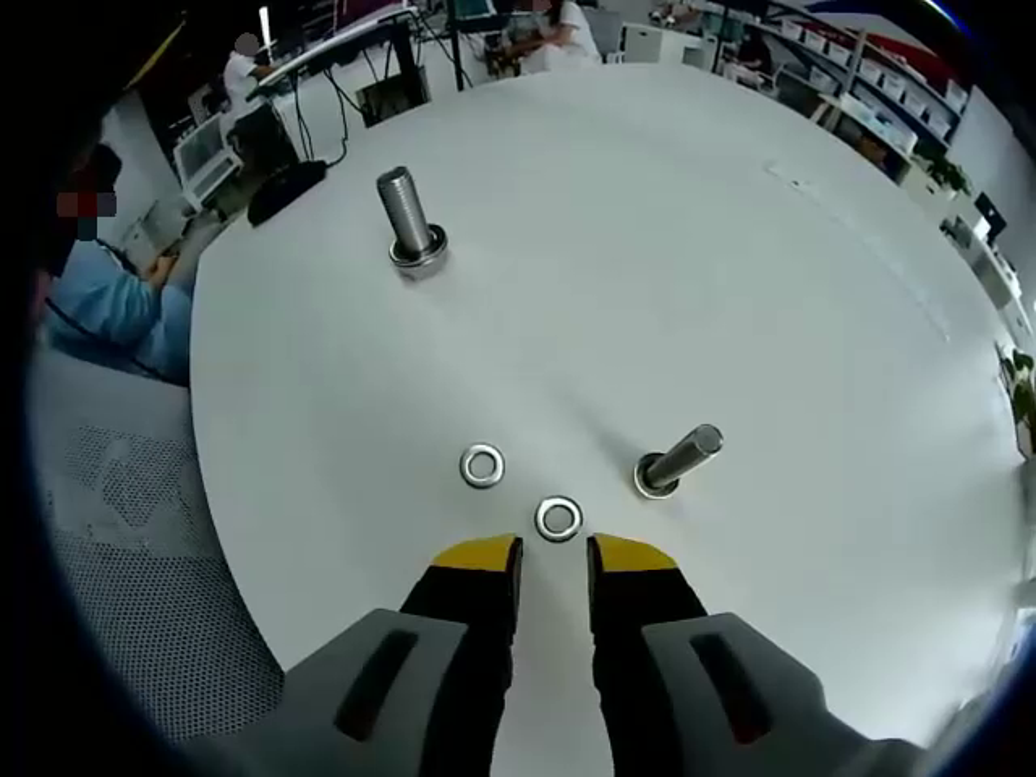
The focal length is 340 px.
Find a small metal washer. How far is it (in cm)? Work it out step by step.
Position in the image: (556, 502)
Opposite edges: (534, 518), (581, 518)
Span in the image = 581 - 534 = 47 px
Actual span ~ 1.9 cm
Depth = focal length * actual span / span in the image = 340 * 1.9 / 47 = 13.7 cm
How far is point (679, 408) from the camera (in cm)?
15.0
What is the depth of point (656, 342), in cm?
16.6
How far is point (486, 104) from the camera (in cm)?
34.3
